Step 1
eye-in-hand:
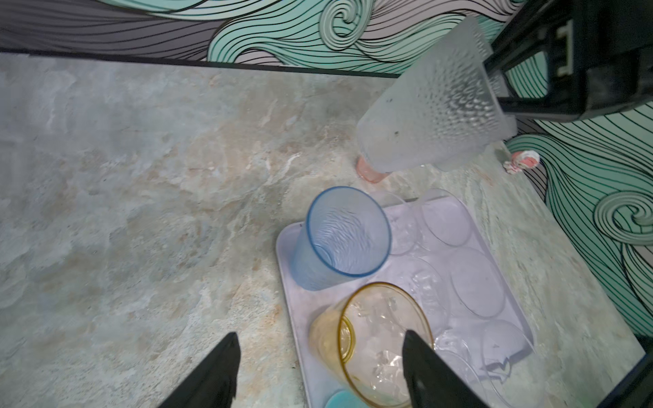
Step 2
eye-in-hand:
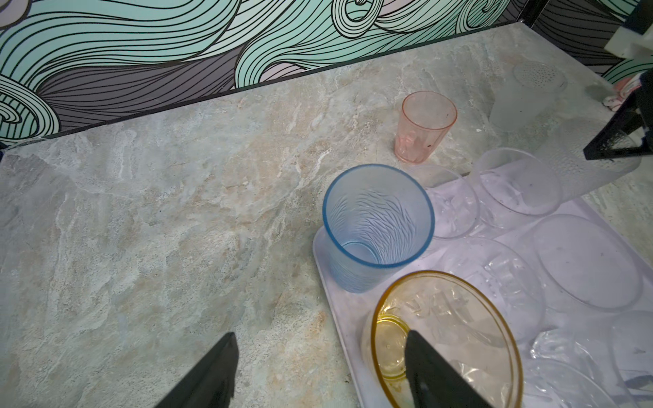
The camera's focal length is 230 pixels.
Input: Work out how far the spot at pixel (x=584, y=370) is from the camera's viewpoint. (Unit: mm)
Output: 240
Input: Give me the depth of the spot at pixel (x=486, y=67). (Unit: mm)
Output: 486
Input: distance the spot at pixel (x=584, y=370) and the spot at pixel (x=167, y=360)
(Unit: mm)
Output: 449
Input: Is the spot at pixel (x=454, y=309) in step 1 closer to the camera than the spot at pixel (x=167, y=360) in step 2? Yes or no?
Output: No.
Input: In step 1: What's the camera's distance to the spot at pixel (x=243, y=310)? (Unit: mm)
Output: 286
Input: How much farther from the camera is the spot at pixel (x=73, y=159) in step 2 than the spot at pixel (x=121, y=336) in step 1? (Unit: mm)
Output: 149
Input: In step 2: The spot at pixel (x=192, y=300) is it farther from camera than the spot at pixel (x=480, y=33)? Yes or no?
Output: No.
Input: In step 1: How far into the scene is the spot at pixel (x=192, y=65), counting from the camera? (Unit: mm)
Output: 431
